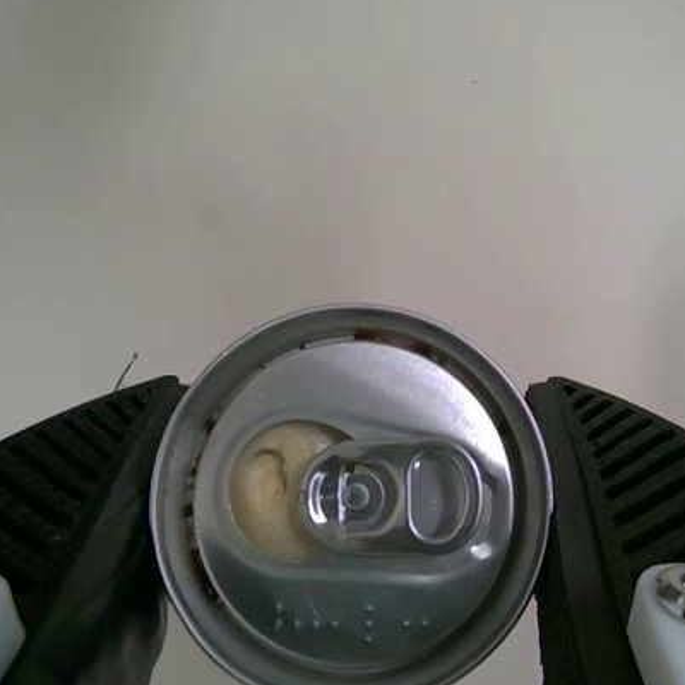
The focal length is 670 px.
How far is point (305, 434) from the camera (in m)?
0.102
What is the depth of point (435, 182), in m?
0.269
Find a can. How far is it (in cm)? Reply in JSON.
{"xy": [350, 488], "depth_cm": 9.7}
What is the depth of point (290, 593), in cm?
9.3
